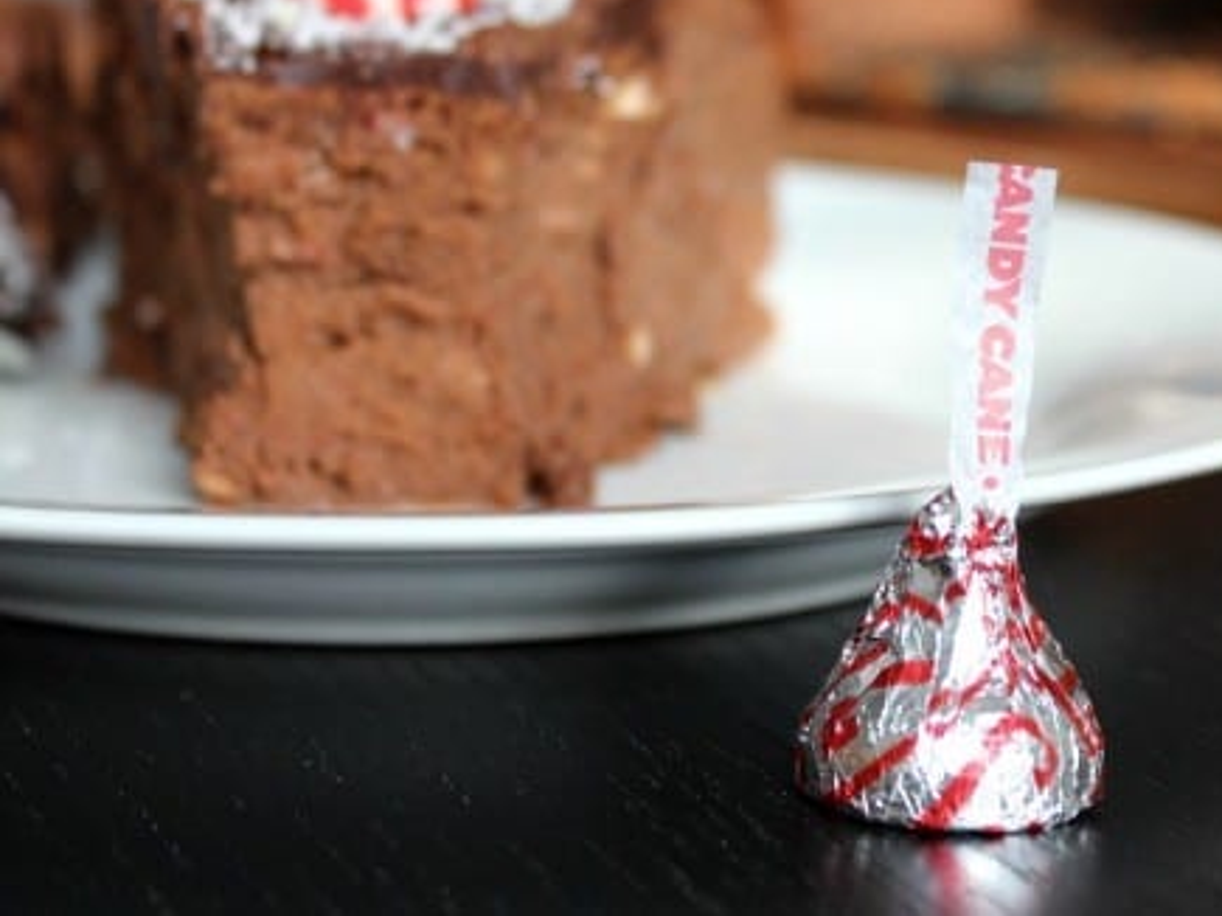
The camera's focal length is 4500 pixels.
Input: Tell which is farther away: the point at column 464, row 310 or the red and white striped candy @ column 964, row 597.
(a) the red and white striped candy @ column 964, row 597
(b) the point at column 464, row 310
Output: (b)
Input: Estimate the camera's range to the point at column 450, row 248.
(a) 6.9 inches
(b) 3.2 inches
(c) 15.1 inches
Output: (c)
Input: Work out how far the point at column 1119, row 630 is from the camera's viewpoint.
(a) 41.9 inches
(b) 24.8 inches
(c) 14.7 inches
(d) 70.8 inches
Output: (c)
Input: Say the depth of the point at column 813, row 650.
(a) 14.2 inches
(b) 29.9 inches
(c) 6.8 inches
Output: (a)
Input: Using depth, how far is the point at column 450, row 248 from the red and white striped candy @ column 964, row 597?
(a) 1.2 inches
(b) 1.9 inches
(c) 3.0 inches
Output: (c)
